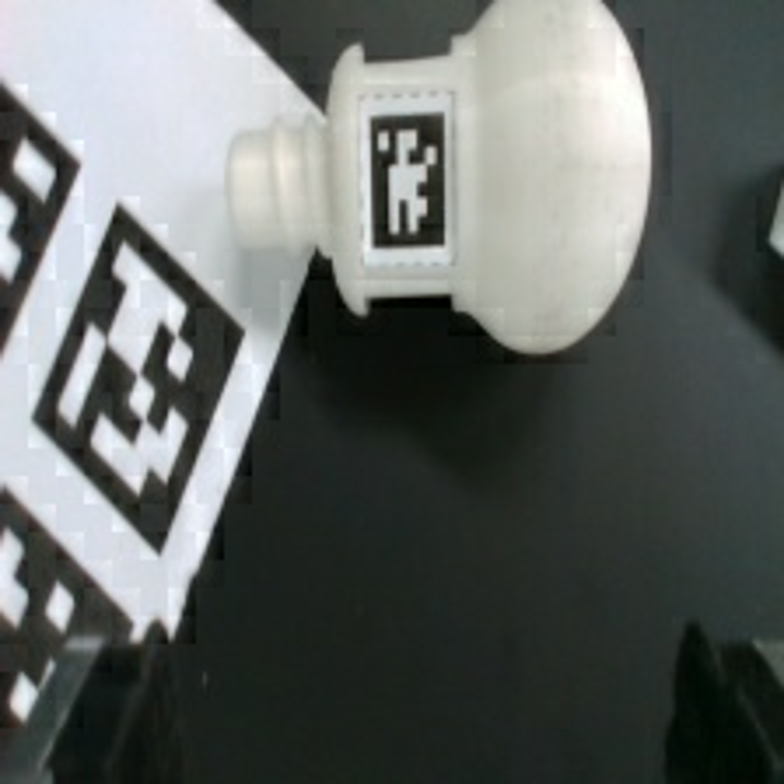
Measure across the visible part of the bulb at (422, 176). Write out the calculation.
True size: about 11.6 cm
Endpoints: (229, 176), (649, 176)
Size in the image = 649 - 229 = 420 px
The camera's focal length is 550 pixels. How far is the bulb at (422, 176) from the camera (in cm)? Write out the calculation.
Depth = focal length * true size / size in the image = 550 * 11.6 / 420 = 15.2 cm
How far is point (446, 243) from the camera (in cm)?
15.1
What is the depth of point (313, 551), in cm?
18.0
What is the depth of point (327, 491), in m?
0.182
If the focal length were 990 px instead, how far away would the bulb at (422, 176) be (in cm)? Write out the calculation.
Depth = focal length * true size / size in the image = 990 * 11.6 / 420 = 27.3 cm
